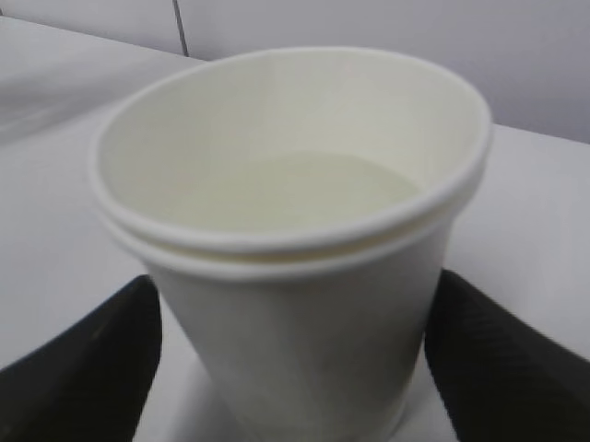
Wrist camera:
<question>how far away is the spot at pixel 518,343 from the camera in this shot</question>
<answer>0.077 meters</answer>
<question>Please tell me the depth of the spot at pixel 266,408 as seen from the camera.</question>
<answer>0.095 meters</answer>
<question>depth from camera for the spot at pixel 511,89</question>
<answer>0.276 meters</answer>
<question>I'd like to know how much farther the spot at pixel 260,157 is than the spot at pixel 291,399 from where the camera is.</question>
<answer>0.021 meters</answer>
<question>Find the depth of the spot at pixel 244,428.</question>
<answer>0.120 meters</answer>
